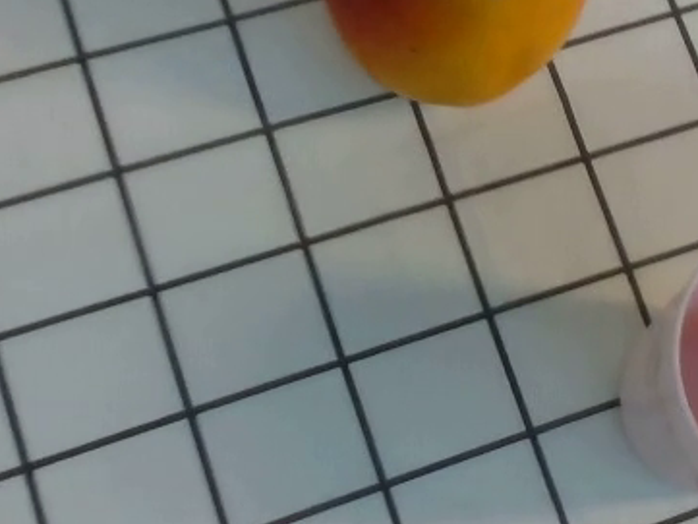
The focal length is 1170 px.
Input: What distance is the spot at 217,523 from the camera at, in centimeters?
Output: 35.9
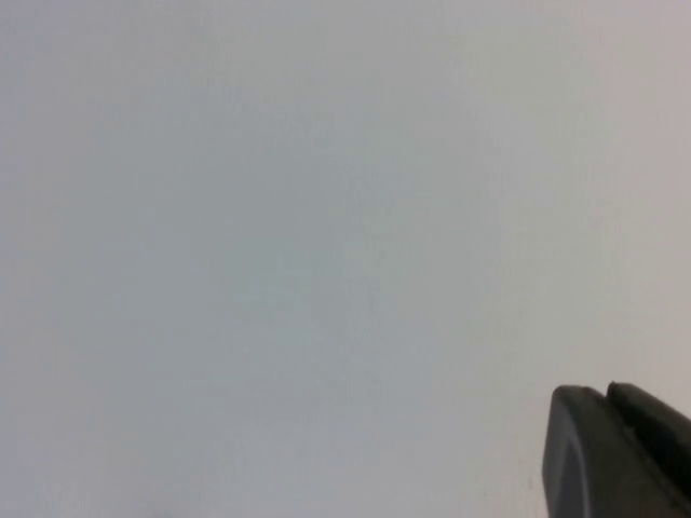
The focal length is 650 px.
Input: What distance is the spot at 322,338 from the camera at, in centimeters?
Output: 53.1
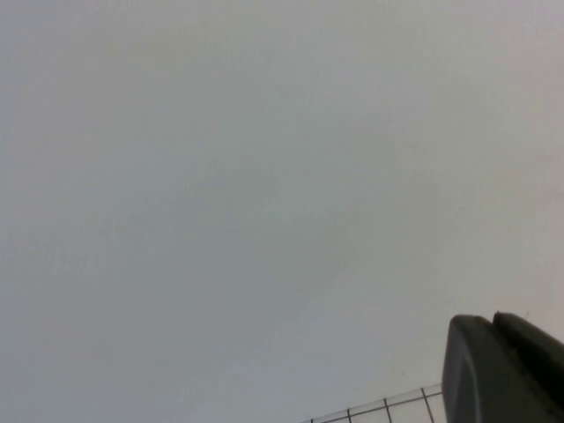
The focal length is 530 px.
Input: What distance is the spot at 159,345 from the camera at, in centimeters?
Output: 52.7
